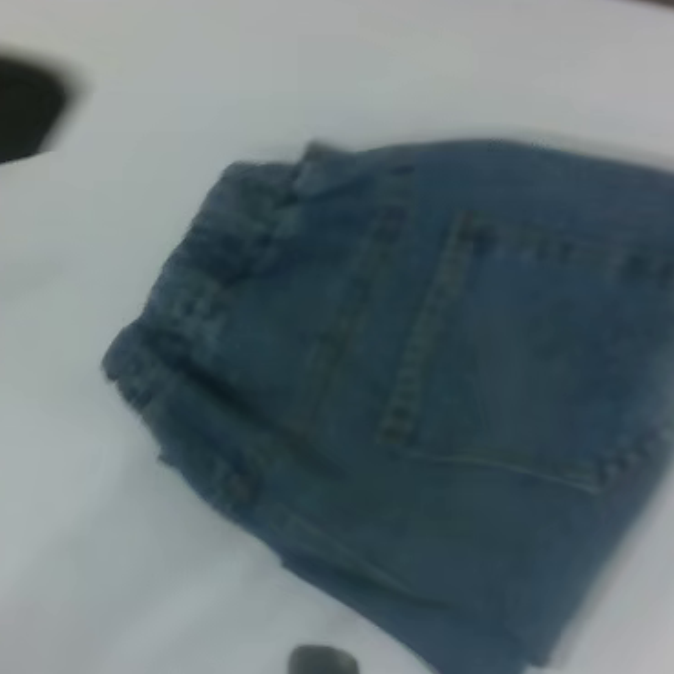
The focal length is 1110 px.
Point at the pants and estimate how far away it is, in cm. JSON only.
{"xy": [477, 397], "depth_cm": 53.4}
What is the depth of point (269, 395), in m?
0.574
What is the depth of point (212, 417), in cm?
58.1
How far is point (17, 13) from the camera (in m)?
0.763
